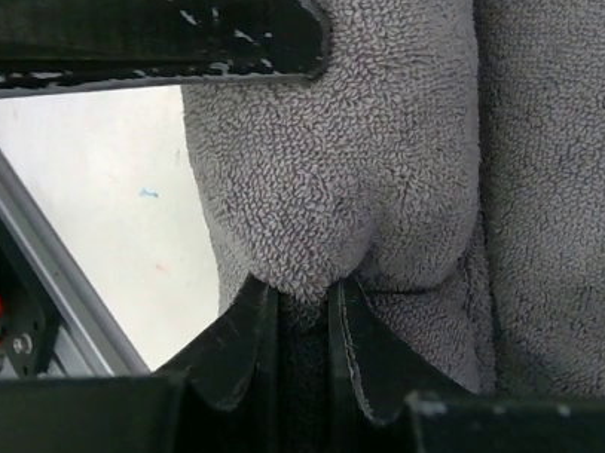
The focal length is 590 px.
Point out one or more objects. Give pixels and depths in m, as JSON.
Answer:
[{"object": "grey towel", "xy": [596, 66], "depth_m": 0.131}]

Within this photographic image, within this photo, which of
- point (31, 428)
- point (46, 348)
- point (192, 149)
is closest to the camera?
point (31, 428)

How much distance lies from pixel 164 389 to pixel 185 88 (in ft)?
0.340

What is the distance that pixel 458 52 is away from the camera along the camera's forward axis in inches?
4.76

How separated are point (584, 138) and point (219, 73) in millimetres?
86

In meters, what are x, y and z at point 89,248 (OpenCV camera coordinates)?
(-0.123, 0.013, 0.339)

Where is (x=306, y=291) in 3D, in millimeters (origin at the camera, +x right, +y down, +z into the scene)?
(1, 13, 122)

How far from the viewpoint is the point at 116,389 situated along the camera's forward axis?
0.112 ft

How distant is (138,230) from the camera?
0.990 feet

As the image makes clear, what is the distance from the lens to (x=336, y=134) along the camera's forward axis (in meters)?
0.118

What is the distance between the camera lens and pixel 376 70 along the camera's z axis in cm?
11.6

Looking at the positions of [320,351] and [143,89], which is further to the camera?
[143,89]

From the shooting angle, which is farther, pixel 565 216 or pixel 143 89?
pixel 143 89

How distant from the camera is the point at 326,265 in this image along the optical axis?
0.397ft

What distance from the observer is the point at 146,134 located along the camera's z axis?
28.8cm

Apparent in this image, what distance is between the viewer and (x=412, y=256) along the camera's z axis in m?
0.130

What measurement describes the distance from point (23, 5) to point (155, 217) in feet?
0.650

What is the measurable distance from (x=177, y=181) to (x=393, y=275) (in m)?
0.165
